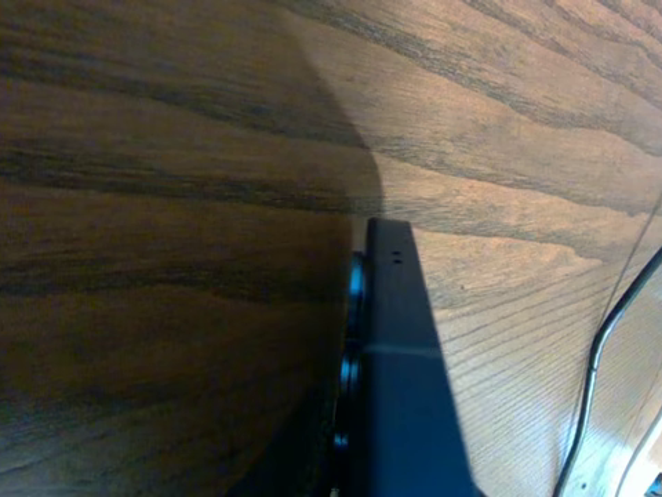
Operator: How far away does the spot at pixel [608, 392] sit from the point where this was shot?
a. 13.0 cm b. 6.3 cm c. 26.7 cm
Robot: c.
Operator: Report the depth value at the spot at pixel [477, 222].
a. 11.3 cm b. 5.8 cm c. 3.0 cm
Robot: a.
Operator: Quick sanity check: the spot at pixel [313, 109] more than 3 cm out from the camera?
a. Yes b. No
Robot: a.
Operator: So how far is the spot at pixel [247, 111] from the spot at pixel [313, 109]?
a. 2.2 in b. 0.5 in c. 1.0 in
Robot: b.
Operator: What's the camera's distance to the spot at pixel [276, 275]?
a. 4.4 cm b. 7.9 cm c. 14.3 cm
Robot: b.
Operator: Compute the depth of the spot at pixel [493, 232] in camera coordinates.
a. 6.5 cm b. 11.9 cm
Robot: b.
